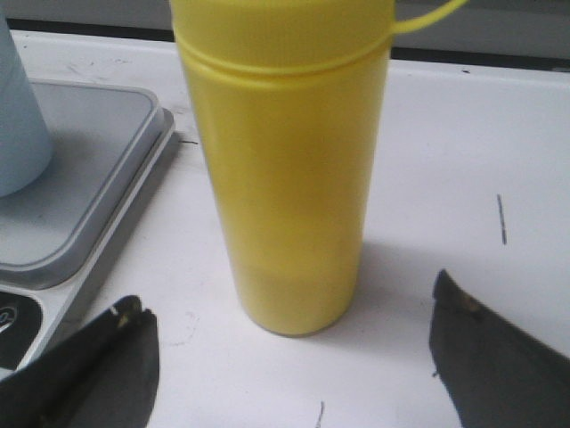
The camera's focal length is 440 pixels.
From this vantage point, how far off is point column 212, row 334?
Looks like 21.4 centimetres.

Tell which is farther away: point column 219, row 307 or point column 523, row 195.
Point column 523, row 195 sits farther back.

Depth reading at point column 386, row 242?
Roughly 24.8 centimetres.

